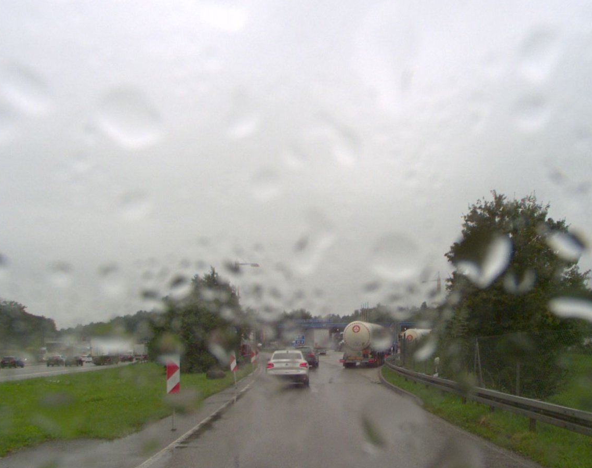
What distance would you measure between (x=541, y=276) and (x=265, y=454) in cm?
2164

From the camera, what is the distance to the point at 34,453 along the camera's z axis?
733 cm

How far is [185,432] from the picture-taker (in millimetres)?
9170

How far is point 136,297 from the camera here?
981 cm

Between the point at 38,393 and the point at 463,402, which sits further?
the point at 38,393

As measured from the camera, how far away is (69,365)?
223ft

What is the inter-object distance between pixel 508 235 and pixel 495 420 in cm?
1609

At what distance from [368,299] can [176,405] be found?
2336 centimetres

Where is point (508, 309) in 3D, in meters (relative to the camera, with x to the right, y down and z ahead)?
(10.64, 3.71, 24.70)

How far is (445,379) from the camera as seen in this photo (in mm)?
14006

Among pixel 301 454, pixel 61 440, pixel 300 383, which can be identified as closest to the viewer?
pixel 301 454

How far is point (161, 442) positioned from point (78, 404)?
17.6 ft

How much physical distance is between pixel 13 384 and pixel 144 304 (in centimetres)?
1739

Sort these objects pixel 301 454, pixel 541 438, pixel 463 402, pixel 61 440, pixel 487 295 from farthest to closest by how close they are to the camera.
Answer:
pixel 487 295, pixel 463 402, pixel 61 440, pixel 541 438, pixel 301 454

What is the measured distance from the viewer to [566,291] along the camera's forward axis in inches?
919

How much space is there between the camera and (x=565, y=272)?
974 inches

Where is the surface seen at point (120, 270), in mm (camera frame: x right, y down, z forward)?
(-3257, 722, 9598)

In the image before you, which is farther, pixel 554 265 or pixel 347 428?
pixel 554 265

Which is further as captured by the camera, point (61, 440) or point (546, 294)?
point (546, 294)

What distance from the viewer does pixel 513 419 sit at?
9.06 m

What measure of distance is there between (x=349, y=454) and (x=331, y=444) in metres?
0.90

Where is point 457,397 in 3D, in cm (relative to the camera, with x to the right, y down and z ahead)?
(455, 449, 1342)

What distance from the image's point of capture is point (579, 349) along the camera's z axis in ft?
76.8
